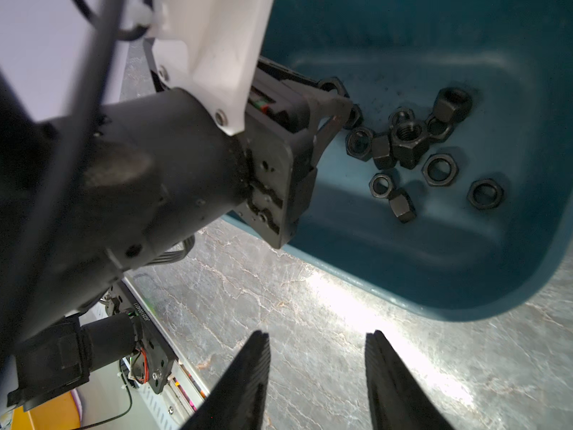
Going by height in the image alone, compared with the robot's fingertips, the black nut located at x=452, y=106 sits higher.
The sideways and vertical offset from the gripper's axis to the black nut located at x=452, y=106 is 8.6 cm right and 7.5 cm up.
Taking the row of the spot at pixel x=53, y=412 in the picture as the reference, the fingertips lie above it.
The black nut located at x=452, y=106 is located 15.2 cm from the end effector's fingertips.
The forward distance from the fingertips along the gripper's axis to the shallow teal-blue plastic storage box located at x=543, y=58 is 8.9 cm.
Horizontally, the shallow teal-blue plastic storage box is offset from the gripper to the right.
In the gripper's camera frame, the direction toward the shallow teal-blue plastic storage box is up.
